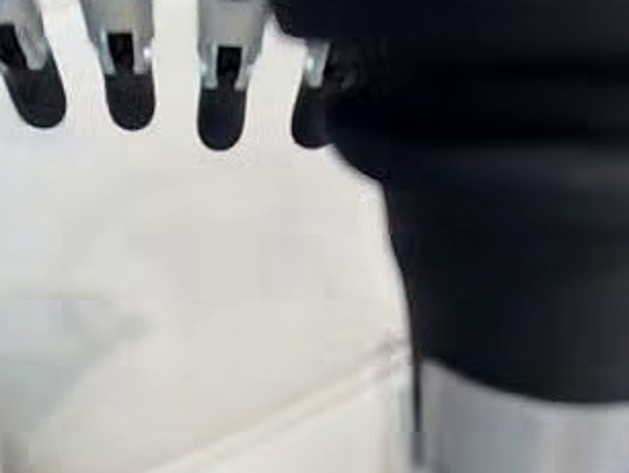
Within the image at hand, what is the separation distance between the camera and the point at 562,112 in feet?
0.167

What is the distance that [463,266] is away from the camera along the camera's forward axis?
0.191 feet

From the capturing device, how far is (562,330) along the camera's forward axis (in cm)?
5.8

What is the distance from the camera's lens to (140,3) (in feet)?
0.437

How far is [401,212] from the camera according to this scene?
0.198 ft

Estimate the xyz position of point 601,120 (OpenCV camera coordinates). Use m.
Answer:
(0.021, -0.008, 0.051)

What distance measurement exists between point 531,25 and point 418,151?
0.040ft

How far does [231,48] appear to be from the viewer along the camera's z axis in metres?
0.157

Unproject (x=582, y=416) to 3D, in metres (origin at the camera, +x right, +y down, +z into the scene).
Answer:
(0.025, 0.017, 0.062)

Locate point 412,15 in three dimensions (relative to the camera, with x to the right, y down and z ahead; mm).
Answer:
(7, -17, 52)

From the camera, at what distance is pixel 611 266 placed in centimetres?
5.5

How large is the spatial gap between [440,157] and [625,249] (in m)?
0.016

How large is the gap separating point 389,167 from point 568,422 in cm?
3.0

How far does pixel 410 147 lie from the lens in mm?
56

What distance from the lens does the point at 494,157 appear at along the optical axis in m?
0.052
